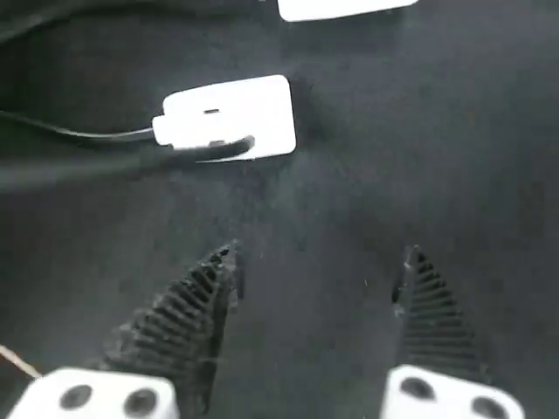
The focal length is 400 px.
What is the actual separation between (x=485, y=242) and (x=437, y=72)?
0.282 feet

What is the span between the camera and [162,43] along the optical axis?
0.159 m

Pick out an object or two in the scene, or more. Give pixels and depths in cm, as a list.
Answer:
- white corded block (229, 117): 16.4 cm

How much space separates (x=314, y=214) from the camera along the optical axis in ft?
0.612

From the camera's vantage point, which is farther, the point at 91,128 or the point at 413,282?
the point at 91,128

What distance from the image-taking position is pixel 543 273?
0.660 ft

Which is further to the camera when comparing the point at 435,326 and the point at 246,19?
the point at 246,19

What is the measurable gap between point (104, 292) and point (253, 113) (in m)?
0.118

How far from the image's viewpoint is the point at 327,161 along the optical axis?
0.178 meters

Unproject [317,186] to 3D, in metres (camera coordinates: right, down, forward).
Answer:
(0.020, -0.008, 0.182)

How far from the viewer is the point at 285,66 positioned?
163 mm

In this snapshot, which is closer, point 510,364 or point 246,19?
point 246,19

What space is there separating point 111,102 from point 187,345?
0.118 metres

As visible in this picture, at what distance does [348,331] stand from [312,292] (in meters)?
0.031

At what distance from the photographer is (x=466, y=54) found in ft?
0.538

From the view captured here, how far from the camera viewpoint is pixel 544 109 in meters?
0.172

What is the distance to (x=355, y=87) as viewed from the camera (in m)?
0.167

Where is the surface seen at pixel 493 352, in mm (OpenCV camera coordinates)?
(120, 81, 218)
